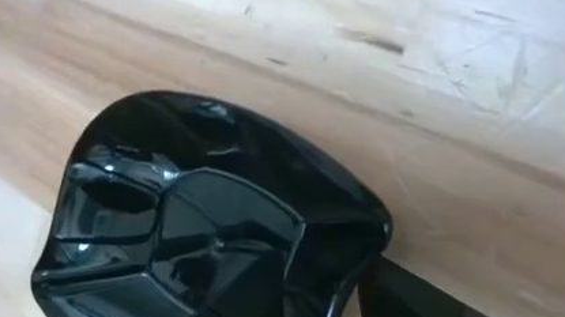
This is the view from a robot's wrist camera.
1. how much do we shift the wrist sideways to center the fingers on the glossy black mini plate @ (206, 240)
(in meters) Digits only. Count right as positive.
-0.029
